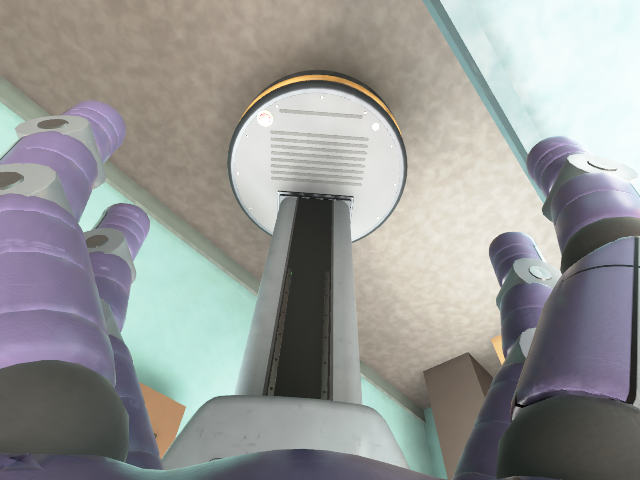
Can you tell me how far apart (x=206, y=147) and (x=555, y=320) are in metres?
1.47

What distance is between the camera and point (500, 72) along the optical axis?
0.39m

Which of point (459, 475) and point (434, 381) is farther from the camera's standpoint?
point (434, 381)

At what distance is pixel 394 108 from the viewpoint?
1290 mm

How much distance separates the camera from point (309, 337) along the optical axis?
728 mm

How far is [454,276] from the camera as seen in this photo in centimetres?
174.1

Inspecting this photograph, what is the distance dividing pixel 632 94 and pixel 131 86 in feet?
4.58

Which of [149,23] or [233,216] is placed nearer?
[149,23]

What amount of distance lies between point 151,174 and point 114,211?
4.849 ft

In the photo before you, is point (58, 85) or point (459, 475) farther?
point (58, 85)

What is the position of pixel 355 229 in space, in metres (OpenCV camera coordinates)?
(0.128, -0.038, 1.288)

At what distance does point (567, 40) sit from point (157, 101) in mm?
1279

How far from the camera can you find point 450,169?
142.0 cm

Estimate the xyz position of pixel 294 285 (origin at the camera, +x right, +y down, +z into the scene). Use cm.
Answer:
(-6.1, 10.8, 85.0)

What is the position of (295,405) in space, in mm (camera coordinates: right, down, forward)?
(-28, 188, 407)

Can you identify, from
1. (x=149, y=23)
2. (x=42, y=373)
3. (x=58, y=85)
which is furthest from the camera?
(x=58, y=85)

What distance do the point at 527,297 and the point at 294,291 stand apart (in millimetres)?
727

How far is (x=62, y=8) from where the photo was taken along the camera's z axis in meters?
1.14

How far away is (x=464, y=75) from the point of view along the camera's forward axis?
1220mm

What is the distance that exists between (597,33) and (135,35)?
4.214 ft

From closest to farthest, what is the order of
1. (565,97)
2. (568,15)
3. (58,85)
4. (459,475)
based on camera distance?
(459,475) → (568,15) → (565,97) → (58,85)

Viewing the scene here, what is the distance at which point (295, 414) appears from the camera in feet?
1.31

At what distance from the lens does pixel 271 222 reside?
1.28 metres
